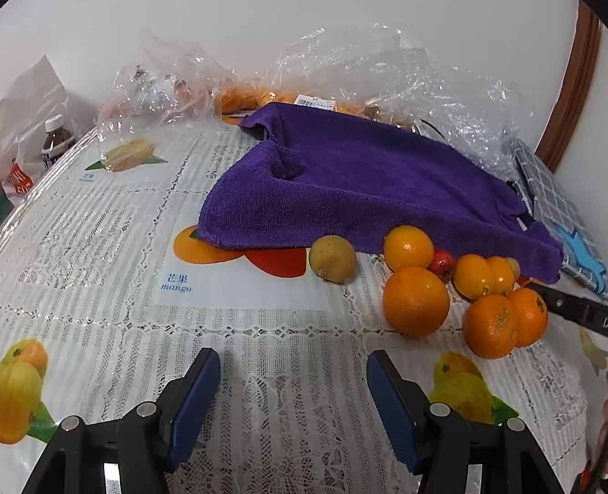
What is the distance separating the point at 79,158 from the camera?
0.743 ft

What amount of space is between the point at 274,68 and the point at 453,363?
0.435 metres

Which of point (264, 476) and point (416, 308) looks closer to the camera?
point (264, 476)

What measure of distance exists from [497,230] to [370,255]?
0.119m

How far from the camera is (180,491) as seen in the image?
6.7 cm

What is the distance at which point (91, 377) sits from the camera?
91mm

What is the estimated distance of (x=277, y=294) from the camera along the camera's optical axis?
149mm

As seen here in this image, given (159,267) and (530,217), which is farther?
(530,217)

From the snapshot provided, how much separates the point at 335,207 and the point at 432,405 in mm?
128

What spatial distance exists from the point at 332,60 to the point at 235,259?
390 millimetres

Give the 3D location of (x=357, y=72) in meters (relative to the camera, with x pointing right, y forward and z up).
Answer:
(0.089, 0.390, 0.291)

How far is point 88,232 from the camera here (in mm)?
155

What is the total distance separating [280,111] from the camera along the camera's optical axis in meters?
0.304

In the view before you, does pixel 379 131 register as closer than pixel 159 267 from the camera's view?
No

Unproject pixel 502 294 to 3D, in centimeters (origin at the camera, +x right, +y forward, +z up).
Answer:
(15.2, 17.1, -3.1)

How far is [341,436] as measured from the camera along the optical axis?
9.7 cm

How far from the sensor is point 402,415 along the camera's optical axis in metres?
0.066

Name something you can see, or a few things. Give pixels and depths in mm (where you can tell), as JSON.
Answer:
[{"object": "yellow-green fruit", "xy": [331, 258], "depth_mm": 153}, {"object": "dark bottle", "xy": [56, 143]}, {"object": "purple towel", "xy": [363, 189]}]
